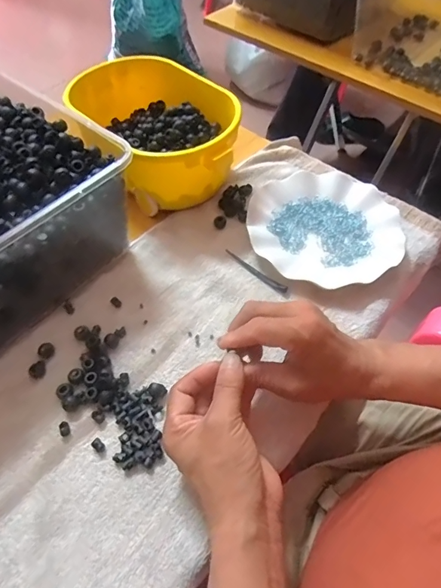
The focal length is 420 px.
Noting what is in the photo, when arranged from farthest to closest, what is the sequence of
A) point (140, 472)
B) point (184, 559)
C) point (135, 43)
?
point (135, 43), point (140, 472), point (184, 559)

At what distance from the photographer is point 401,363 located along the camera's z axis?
358 mm

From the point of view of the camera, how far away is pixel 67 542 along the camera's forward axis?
33.4 centimetres

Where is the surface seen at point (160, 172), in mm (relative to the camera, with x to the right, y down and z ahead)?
(-69, -140, 478)

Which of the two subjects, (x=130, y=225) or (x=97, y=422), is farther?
(x=130, y=225)

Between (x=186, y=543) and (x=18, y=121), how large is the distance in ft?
1.48

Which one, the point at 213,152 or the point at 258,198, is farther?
the point at 258,198

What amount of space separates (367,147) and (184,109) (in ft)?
3.14

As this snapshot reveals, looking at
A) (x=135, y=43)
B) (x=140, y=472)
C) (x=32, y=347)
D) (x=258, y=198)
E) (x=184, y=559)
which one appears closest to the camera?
(x=184, y=559)

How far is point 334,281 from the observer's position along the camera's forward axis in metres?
0.46

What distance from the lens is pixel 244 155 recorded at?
25.95 inches

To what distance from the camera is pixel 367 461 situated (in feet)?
1.37

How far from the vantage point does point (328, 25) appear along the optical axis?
0.77 meters

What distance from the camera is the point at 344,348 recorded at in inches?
13.58

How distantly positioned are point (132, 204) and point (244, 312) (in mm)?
260

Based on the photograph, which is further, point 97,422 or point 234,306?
point 234,306

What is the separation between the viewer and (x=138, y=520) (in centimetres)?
34.7

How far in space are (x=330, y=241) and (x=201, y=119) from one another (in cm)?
23.3

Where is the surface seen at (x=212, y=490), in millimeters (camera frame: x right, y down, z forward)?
(-6, 137, 291)

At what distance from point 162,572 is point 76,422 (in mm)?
148

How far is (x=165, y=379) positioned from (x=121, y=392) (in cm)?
4.5

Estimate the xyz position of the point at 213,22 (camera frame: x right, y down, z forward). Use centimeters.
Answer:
(-1.5, -58.2, 89.2)

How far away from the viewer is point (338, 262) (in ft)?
1.60
